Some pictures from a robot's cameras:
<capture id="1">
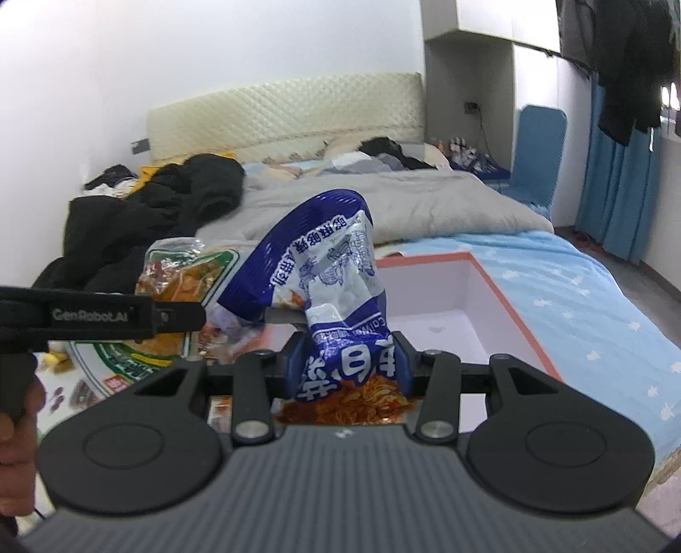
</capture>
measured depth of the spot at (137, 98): 1.66 m
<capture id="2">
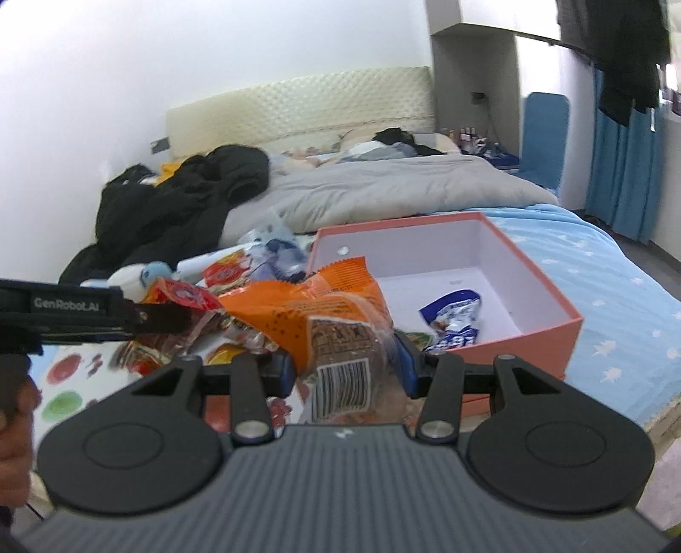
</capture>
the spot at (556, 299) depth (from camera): 0.31 m
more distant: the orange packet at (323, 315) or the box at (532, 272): The box
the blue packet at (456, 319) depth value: 0.41 m
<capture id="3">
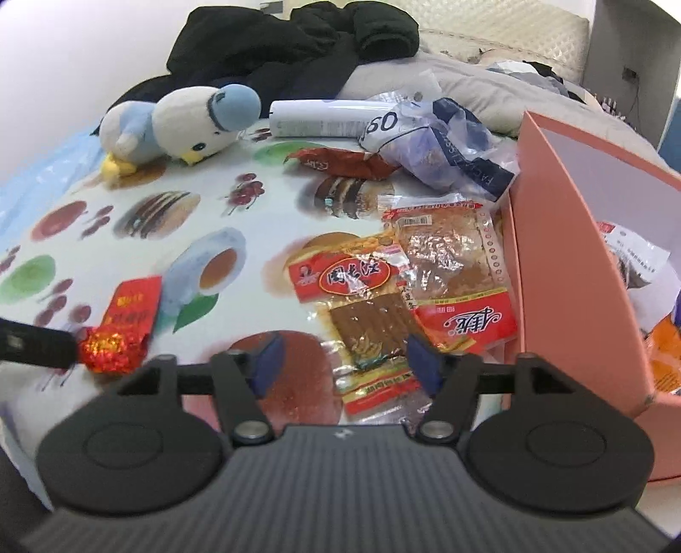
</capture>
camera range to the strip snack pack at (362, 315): 0.23 m
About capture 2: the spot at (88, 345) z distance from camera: 0.50 m
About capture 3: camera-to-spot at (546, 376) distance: 0.07 m
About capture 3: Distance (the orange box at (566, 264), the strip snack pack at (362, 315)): 0.14 m
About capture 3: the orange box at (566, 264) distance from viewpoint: 0.14 m
